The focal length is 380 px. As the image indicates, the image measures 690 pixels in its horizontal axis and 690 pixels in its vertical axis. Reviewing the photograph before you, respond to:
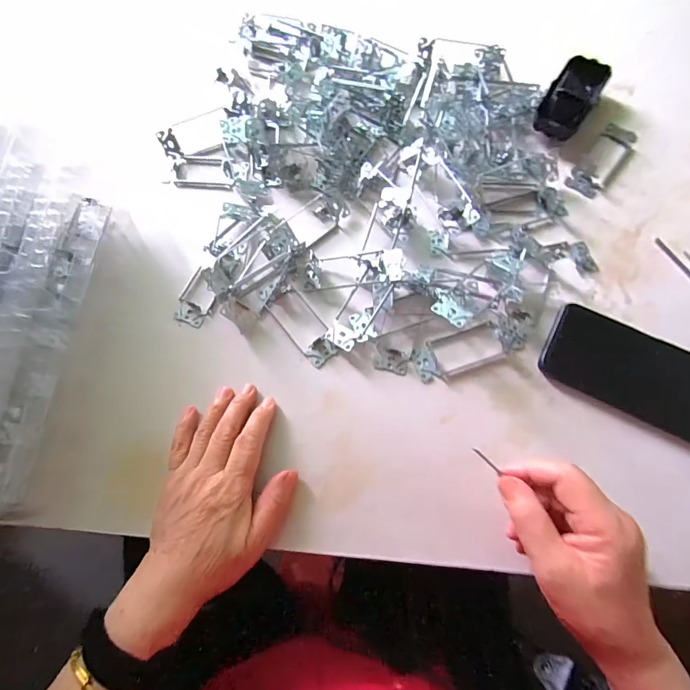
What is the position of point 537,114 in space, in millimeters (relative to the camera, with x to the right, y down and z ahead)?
(216, -260, 431)

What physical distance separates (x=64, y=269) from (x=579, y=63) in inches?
23.40

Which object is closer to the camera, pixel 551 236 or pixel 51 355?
pixel 51 355

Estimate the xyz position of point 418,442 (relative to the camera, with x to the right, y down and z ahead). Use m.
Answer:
(0.068, 0.089, 0.351)

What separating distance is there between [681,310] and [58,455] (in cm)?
59.9

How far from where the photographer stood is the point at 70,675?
0.881ft

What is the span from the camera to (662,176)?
1.363 ft

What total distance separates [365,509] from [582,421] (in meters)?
0.212

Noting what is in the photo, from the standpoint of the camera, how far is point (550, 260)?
1.252 ft

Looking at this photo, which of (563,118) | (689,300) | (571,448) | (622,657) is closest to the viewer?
(622,657)

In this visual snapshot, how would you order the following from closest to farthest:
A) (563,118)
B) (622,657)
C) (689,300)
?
(622,657)
(689,300)
(563,118)

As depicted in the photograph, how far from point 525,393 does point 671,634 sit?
16.89 inches

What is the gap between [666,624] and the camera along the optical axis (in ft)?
1.620

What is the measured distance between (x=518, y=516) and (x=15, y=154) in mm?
545

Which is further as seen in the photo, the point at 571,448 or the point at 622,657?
the point at 571,448

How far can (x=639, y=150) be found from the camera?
431mm

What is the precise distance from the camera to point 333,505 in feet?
1.105

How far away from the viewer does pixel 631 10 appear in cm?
51.3

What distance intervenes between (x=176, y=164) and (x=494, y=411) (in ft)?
1.481

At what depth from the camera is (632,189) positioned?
0.414 metres

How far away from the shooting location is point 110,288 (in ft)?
1.305

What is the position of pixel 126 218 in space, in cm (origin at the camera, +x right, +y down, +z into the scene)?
(-25.2, -14.6, 44.1)

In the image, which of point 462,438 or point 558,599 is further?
point 462,438
